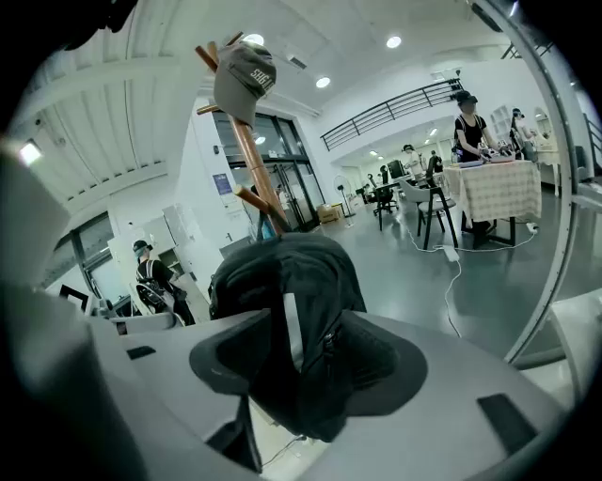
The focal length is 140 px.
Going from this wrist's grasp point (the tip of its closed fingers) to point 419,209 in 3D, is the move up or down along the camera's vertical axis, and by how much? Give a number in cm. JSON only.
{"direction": "up", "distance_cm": 43.1}

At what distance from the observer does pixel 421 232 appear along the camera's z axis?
1.624 meters

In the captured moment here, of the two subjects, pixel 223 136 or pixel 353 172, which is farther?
pixel 353 172

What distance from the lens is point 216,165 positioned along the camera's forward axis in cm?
247.6

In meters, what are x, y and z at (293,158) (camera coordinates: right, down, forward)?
(-0.290, -2.845, 4.546)

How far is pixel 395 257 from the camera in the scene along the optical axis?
1.451 metres

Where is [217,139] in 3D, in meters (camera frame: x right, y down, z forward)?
(-1.874, -2.229, 2.487)

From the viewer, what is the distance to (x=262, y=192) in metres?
0.257

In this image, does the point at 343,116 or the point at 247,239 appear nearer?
the point at 247,239

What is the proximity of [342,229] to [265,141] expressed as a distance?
142.21 inches

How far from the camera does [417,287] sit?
929 mm

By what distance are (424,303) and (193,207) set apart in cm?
328.0

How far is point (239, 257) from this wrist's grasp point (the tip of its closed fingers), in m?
0.119

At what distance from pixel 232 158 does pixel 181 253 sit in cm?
248.0

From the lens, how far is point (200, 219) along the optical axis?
2.219 m

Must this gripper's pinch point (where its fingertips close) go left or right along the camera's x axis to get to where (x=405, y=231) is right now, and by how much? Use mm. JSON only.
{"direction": "right", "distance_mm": 1602}

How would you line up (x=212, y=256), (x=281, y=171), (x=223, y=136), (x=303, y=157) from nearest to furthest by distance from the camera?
(x=212, y=256) < (x=223, y=136) < (x=281, y=171) < (x=303, y=157)

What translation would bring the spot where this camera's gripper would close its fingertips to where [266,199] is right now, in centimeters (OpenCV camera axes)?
(-6.0, -12.9, 15.2)

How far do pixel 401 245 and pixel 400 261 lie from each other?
385mm

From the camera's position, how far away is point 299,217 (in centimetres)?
443.9

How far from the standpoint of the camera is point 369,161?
4891 millimetres

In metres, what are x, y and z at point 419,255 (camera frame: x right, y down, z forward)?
(1.255, 0.164, 1.257)

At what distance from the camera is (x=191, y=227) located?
186.3 centimetres

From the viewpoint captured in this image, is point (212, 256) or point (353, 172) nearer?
point (212, 256)

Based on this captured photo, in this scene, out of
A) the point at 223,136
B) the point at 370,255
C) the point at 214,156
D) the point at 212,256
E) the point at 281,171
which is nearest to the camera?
the point at 370,255

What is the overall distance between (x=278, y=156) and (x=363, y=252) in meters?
3.837

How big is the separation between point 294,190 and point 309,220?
44.30 inches
